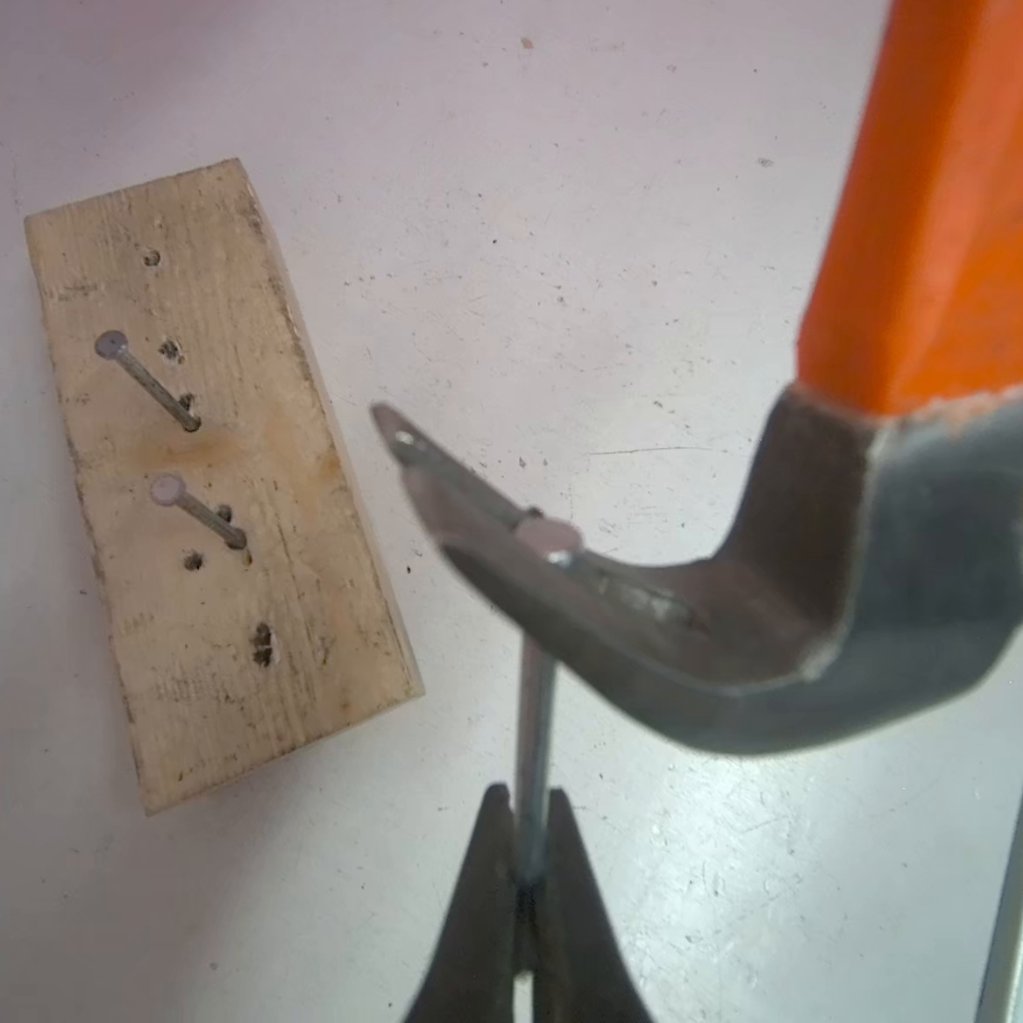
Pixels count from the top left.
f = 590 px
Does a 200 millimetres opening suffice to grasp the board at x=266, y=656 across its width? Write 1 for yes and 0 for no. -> 1
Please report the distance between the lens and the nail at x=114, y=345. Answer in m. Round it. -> The nail at x=114, y=345 sits about 0.15 metres away.
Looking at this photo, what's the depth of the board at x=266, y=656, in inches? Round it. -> The camera is 7 inches from the board at x=266, y=656.
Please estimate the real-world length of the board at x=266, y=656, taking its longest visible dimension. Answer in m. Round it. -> It's 0.20 metres long.
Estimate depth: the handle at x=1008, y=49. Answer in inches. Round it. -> 2 inches from the camera.
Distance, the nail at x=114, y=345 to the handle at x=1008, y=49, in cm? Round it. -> Somewhere around 18 centimetres.
